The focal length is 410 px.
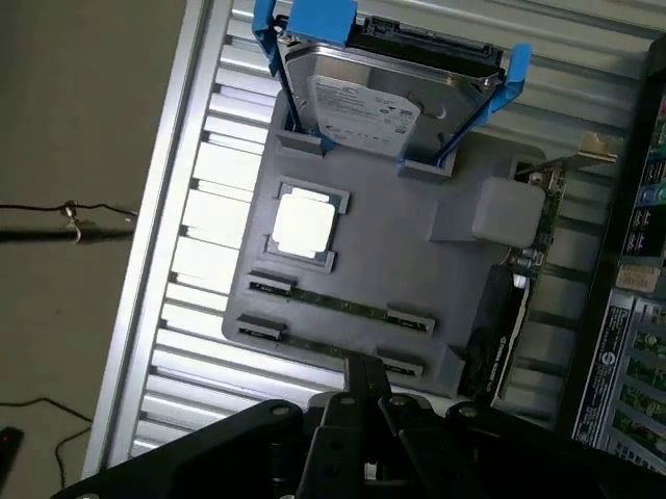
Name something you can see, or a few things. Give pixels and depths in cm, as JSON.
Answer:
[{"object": "ram", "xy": [338, 304], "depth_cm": 32.5}]

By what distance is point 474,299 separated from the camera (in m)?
0.322

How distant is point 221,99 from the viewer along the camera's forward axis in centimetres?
33.4

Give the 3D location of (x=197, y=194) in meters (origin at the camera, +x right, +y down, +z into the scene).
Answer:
(-0.111, -0.049, 0.335)

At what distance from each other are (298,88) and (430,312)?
195 mm

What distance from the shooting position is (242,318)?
1.032 ft

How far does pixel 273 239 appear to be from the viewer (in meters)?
0.317

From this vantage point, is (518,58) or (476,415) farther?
(518,58)

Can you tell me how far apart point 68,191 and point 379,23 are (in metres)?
1.356

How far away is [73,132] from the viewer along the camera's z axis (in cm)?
123.8

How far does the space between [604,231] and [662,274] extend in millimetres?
59

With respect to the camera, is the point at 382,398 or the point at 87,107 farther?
the point at 87,107

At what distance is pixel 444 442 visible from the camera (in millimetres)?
86

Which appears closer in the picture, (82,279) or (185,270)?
(185,270)

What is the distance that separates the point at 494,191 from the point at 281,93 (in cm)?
20.7

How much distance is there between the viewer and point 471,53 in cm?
17.2

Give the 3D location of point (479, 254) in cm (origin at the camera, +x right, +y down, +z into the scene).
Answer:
(11.5, 0.0, 32.1)

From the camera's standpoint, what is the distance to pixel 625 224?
0.309m
